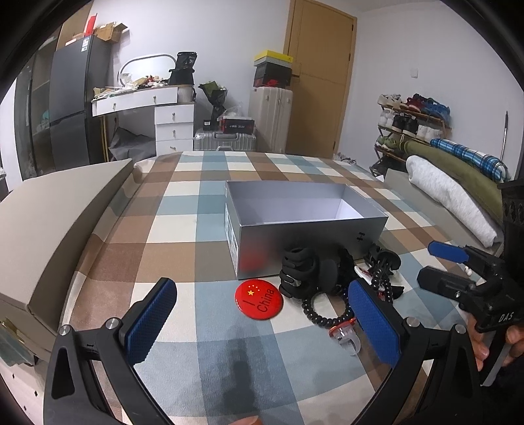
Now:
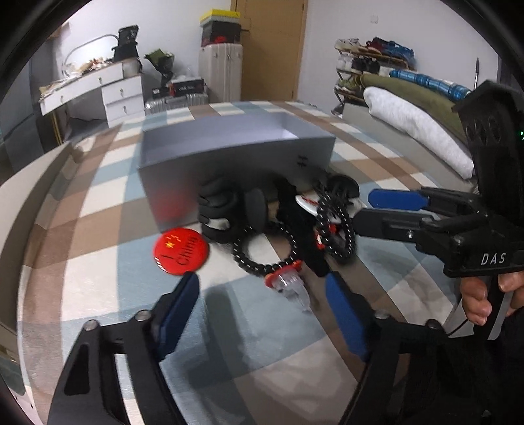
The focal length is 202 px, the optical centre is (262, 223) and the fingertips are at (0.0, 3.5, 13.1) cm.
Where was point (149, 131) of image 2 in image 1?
[229, 182]
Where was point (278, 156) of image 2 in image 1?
[344, 231]
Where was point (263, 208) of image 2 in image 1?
[334, 275]
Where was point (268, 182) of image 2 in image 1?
[334, 252]
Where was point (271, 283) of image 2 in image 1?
[333, 333]
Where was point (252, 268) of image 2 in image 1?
[318, 320]
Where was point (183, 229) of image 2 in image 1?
[261, 280]
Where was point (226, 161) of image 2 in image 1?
[306, 232]
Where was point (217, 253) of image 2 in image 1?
[289, 305]
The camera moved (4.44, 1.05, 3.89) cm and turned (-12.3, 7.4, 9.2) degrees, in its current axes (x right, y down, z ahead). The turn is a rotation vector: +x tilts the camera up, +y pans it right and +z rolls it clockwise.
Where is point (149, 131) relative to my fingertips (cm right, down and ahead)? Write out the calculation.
Same point in image 1: (229, 182)
Lens distortion: too large to triangulate
Depth ≈ 17.4 cm
Right of the camera ≈ -12.0 cm
Down from the camera ≈ -9.8 cm
From the fingertips = (right, down, depth) - fingertips = (-12.0, -9.8, 17.4) - (0.0, 3.5, 13.1) = (-12.0, -13.3, 4.3) cm
Would closing now pinch that exact spot? no
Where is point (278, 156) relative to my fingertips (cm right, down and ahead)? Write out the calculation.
Same point in image 1: (344, 231)
Lens distortion: too large to triangulate
Depth ≈ 16.5 cm
Right of the camera ≈ 1.4 cm
Down from the camera ≈ -5.7 cm
From the fingertips = (right, down, depth) - fingertips = (1.4, -5.7, 16.5) - (0.0, 3.5, 13.1) = (1.4, -9.2, 3.4) cm
Would closing now pinch that exact spot? no
